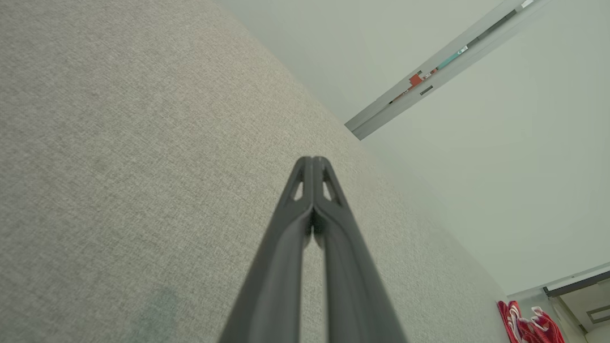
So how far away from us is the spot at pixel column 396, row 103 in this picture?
About 74.7 cm
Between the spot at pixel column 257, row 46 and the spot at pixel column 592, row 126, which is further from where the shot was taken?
The spot at pixel column 592, row 126
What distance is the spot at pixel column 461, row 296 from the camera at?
About 42.6 cm
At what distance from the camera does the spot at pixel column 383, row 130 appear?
About 80.2 cm
